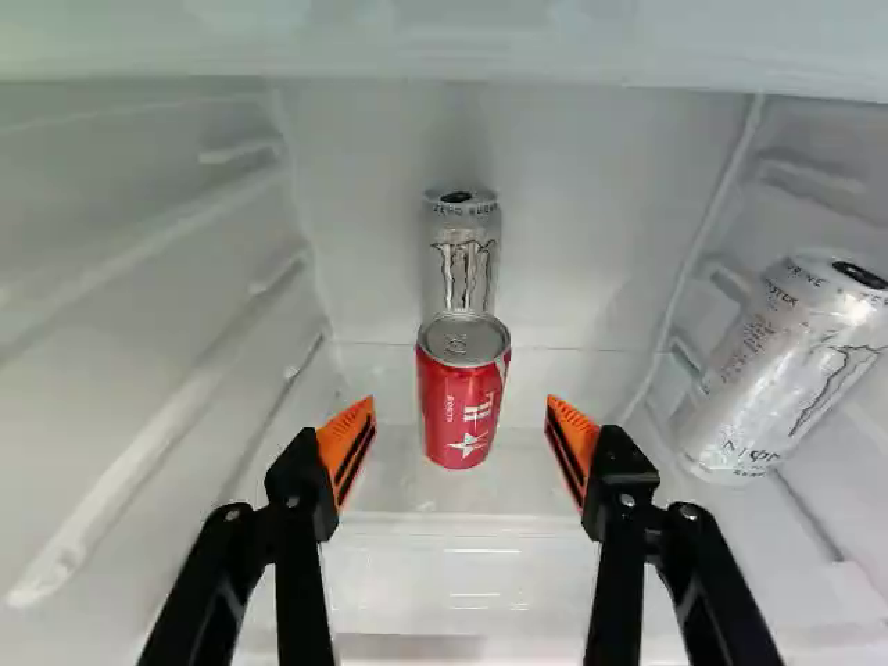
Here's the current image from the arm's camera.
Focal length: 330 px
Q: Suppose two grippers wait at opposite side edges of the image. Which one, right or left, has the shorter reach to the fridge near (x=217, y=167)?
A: left
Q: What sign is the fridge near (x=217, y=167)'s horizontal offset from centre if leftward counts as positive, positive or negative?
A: positive
